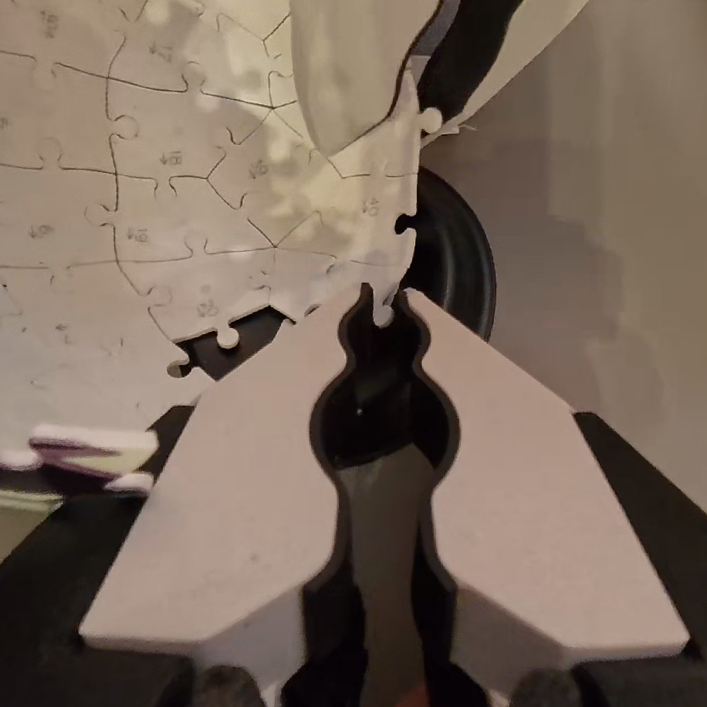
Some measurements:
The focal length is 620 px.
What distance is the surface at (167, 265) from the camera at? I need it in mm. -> Roughly 164 mm from the viewpoint.
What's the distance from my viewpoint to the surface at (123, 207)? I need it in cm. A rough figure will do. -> 16 cm, roughly.
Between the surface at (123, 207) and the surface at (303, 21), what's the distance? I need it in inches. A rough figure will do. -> My estimate is 3 in.
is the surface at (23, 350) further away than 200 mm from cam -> No.
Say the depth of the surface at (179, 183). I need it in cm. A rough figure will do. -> 16 cm or so.
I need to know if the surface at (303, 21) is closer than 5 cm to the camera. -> No.
